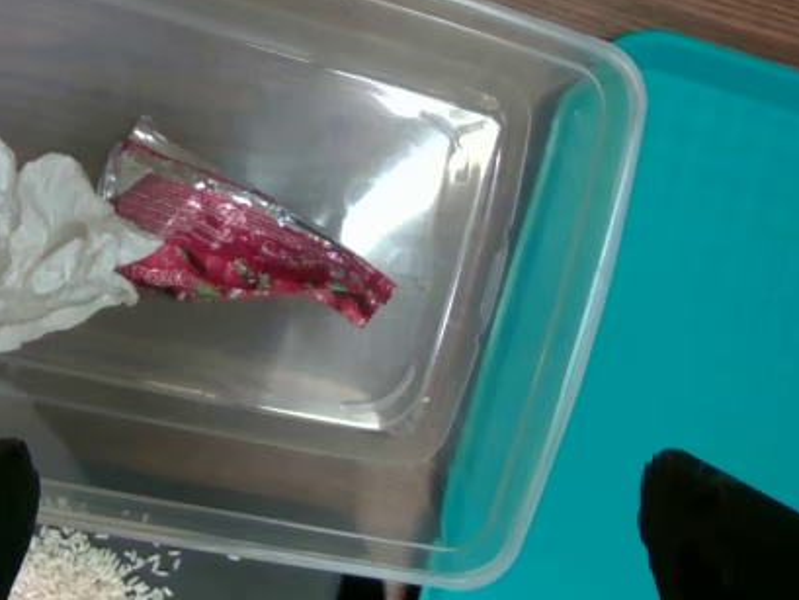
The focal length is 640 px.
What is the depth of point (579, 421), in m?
0.321
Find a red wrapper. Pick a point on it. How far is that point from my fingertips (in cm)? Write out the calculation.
Where the fingertips would meet: pixel (335, 475), depth ≈ 9.5 cm
Red wrapper: pixel (243, 251), depth ≈ 25.9 cm
Ahead = object depth − fingertip depth = 25.9 − 9.5 = 16.4 cm
Right of the fingertips ≈ -3.9 cm
Down from the fingertips ≈ -3.3 cm
Straight-line distance = √(ahead² + right² + down²) = √(16.4² + (-3.9)² + (-3.3)²) = 17.2 cm
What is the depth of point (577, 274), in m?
0.211
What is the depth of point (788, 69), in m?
0.298
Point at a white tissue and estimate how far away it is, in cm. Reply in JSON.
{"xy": [34, 239], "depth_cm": 23.9}
